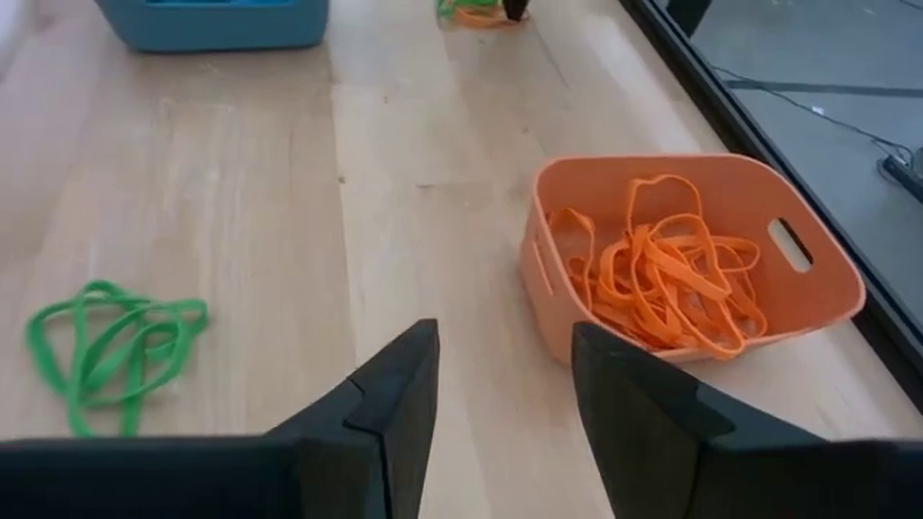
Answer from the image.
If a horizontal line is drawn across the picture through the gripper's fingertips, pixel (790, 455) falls below it.
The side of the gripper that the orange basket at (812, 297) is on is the right.
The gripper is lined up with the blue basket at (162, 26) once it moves 8.0 inches to the left and 3.6 inches up.
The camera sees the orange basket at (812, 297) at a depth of 9.3 inches.
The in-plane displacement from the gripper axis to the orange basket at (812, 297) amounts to 6.6 inches to the right and 1.8 inches down.
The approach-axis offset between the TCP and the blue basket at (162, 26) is 9.1 inches.
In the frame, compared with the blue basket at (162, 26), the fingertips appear lower.
